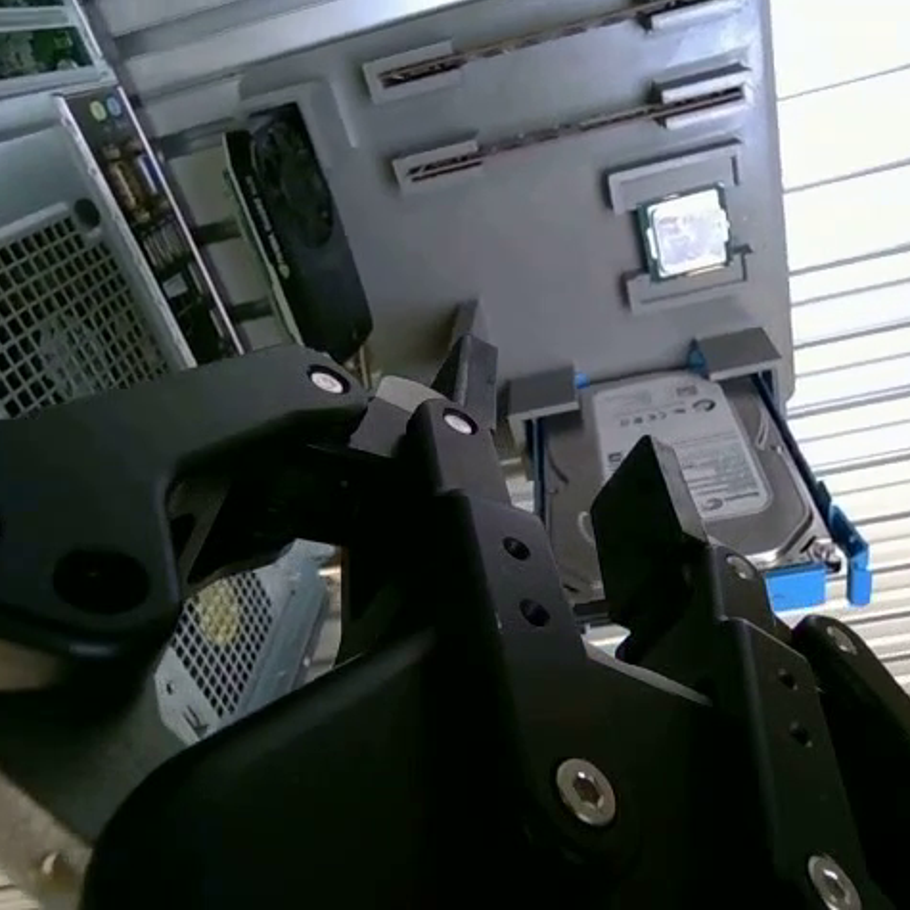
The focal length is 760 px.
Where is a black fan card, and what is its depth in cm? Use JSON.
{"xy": [299, 202], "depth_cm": 28.4}
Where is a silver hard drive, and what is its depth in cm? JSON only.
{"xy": [702, 470], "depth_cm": 29.9}
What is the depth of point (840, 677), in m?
0.108
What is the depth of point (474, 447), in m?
0.107
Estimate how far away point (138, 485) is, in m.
0.072
